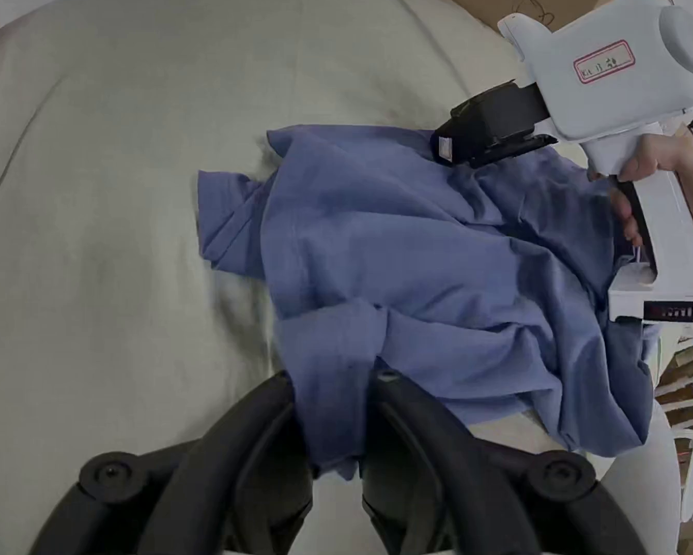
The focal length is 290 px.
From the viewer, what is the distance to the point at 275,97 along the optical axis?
0.670 feet

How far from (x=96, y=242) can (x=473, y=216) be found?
254 millimetres

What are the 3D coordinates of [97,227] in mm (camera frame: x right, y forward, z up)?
(-147, 132, 24)

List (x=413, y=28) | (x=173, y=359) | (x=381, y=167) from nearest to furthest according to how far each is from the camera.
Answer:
(x=173, y=359) → (x=381, y=167) → (x=413, y=28)

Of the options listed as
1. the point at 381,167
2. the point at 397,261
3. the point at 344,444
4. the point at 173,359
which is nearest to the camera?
the point at 344,444

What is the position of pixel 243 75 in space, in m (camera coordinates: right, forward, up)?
(-0.092, 0.208, 0.178)

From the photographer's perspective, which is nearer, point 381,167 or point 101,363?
point 101,363

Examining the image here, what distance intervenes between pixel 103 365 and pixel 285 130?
0.176m

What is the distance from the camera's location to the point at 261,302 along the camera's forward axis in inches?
5.67

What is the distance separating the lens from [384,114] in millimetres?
225

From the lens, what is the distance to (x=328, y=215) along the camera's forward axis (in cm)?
16.3

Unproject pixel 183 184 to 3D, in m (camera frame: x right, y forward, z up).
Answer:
(-0.101, 0.156, 0.055)

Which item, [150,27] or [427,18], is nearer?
[150,27]

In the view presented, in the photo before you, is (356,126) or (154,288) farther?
(356,126)

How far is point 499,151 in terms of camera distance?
6.65 inches

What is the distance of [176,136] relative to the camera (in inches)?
6.61

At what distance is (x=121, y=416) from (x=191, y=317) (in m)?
0.063

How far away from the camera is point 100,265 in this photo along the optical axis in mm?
125

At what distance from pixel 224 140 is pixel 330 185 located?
84 mm

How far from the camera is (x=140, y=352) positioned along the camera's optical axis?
0.118 m

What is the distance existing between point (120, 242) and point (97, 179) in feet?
0.195

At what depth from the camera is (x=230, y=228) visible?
0.497 ft

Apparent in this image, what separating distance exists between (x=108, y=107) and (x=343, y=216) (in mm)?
224
